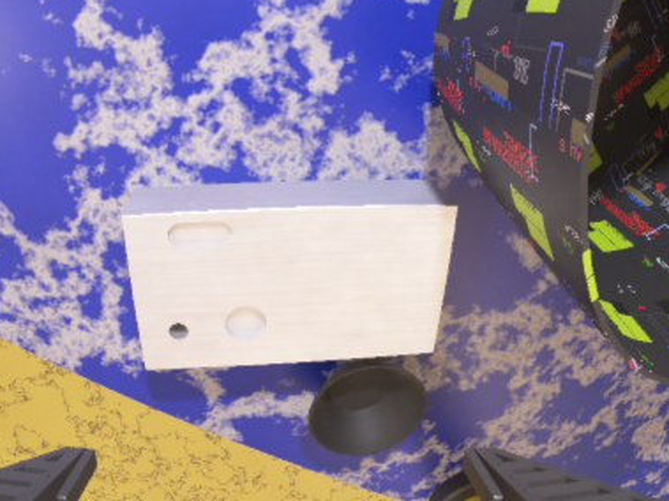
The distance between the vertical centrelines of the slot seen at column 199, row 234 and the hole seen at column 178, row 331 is 6 cm.
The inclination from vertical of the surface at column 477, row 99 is 6°.
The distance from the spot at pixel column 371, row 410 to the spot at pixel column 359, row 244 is 16 cm.
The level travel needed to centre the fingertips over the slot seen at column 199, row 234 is 4 cm.
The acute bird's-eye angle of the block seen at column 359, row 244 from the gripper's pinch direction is 0°.
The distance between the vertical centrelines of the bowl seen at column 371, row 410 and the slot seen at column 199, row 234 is 18 cm.
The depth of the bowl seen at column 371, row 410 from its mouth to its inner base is 3 cm.
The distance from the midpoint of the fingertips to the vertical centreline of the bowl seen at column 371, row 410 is 19 cm.
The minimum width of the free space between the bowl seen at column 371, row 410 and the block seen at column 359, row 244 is 1 cm.
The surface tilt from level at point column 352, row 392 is 0°.
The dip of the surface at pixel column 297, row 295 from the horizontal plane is 0°.
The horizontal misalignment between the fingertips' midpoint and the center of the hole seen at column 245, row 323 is 9 cm.
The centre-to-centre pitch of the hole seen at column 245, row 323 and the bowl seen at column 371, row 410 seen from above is 12 cm.
